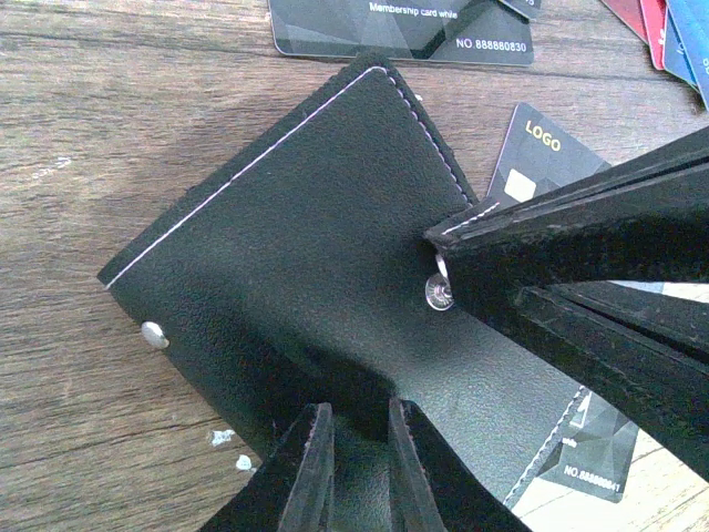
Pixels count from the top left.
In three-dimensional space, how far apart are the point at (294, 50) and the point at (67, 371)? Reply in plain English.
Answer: Straight line: 3.5 in.
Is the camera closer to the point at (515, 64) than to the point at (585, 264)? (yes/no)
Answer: No
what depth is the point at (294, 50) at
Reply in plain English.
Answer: Roughly 4.3 in from the viewpoint.
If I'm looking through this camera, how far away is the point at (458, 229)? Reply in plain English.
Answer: That's 3.7 in.
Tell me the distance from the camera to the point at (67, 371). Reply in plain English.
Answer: The point at (67, 371) sits about 3.5 in away.
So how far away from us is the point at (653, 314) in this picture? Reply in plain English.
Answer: Estimated at 3.1 in.
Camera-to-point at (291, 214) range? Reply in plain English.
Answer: Approximately 3.5 in.
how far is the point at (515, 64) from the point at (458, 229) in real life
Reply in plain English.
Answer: They're about 3.0 in apart.
